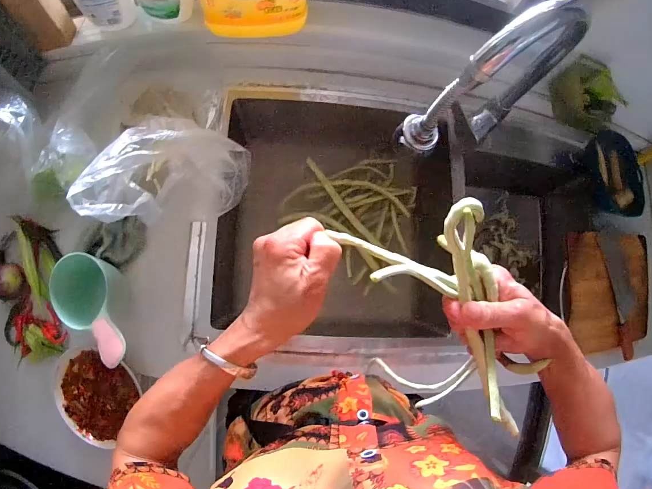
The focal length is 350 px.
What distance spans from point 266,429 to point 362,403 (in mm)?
117

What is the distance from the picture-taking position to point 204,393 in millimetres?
266

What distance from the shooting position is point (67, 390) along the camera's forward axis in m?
0.414

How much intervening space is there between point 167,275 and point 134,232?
0.082 metres

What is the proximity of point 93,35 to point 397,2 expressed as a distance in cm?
51.9

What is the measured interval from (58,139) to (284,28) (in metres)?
0.361

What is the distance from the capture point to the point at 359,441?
28.5 centimetres

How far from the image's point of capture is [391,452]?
0.839 feet

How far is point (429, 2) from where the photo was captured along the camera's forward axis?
0.474 m

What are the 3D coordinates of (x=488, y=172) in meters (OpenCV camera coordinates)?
(0.348, -0.150, 0.681)

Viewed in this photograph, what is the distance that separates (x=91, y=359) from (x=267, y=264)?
1.227 feet

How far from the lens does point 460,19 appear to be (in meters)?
0.477

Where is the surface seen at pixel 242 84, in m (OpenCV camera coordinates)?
(-0.130, -0.259, 0.513)

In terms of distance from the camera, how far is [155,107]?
47.2 centimetres

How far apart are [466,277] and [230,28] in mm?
427

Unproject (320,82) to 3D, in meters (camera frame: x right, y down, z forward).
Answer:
(-0.005, -0.264, 0.531)

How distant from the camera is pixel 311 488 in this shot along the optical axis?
0.211 m

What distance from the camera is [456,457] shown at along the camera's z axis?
0.763 feet
